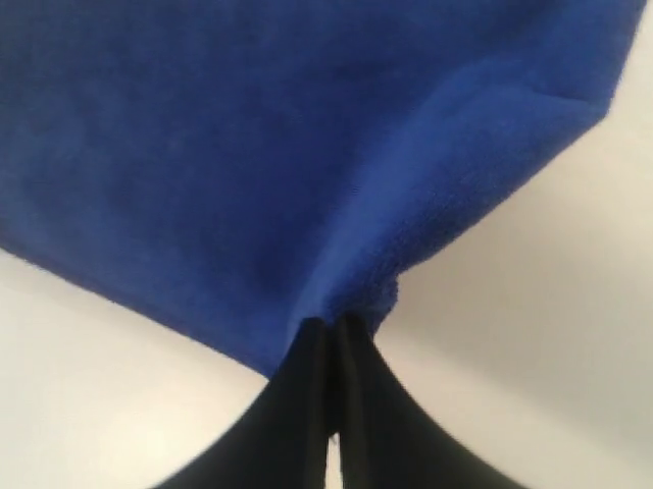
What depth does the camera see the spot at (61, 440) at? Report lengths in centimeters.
Roughly 19.5 cm.
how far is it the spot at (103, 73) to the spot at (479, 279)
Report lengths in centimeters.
Estimated: 17.0 cm.
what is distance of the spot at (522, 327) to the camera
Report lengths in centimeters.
About 20.2 cm from the camera.
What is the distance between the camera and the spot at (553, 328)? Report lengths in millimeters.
Somewhere near 202 mm.
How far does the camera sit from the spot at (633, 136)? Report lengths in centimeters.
21.4 cm, roughly.
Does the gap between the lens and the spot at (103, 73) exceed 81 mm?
yep
